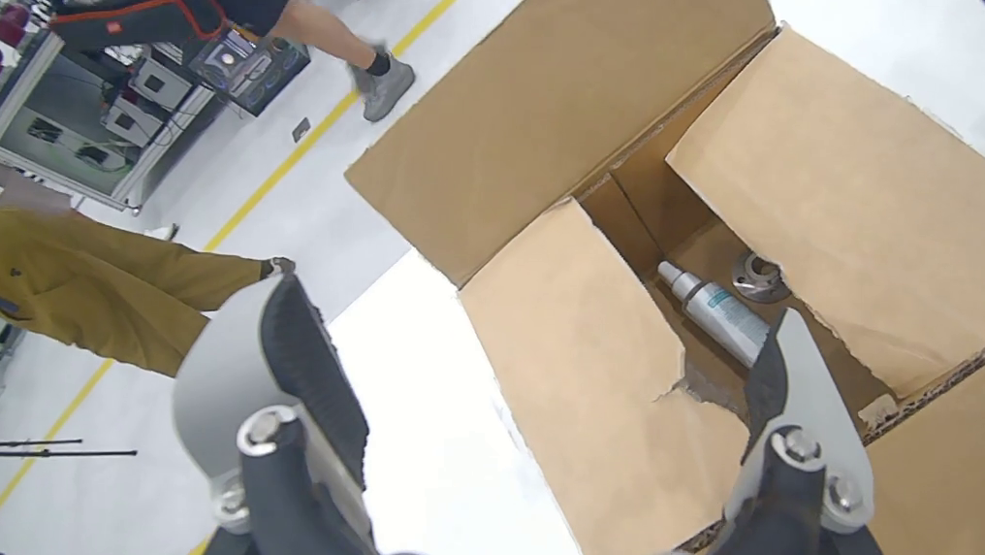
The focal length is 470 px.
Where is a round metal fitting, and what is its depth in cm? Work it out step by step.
Position in the image: (757, 274)
Endpoints: (734, 266), (786, 296)
Apparent size = sqrt((786 - 734)^2 + (296 - 266)^2) = 60 px
Actual size: about 5.1 cm
Depth = focal length * actual size / apparent size = 470 * 5.1 / 60 = 40.0 cm
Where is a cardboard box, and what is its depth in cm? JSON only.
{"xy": [573, 54], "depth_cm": 31.4}
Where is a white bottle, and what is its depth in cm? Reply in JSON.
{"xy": [717, 311], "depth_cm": 39.1}
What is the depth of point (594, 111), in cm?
33.0
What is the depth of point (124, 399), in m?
2.199
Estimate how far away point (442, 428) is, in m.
0.530
